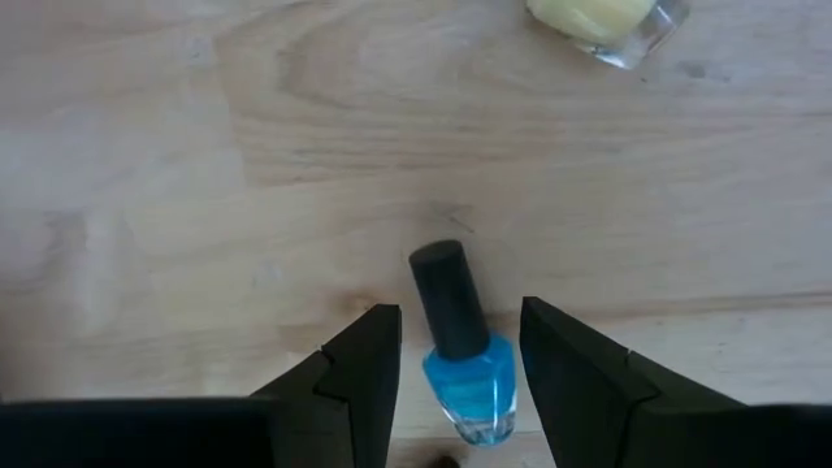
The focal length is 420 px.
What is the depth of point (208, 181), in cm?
13.7
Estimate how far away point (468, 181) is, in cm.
12.5
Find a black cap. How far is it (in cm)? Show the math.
Location: (437, 260)
Edges: (424, 309), (476, 292)
Size in pixels = sqrt((476 - 424)**2 + (309 - 292)**2) = 55 px
True size ~ 1.6 cm
Depth = focal length * true size / size in pixels = 420 * 1.6 / 55 = 12.2 cm
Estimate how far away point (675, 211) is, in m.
0.119
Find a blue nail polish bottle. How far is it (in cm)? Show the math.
Location: (469, 363)
Edges: (424, 363), (488, 331)
Size in pixels = sqrt((488 - 424)**2 + (363 - 331)**2) = 72 px
True size ~ 2.2 cm
Depth = focal length * true size / size in pixels = 420 * 2.2 / 72 = 12.8 cm
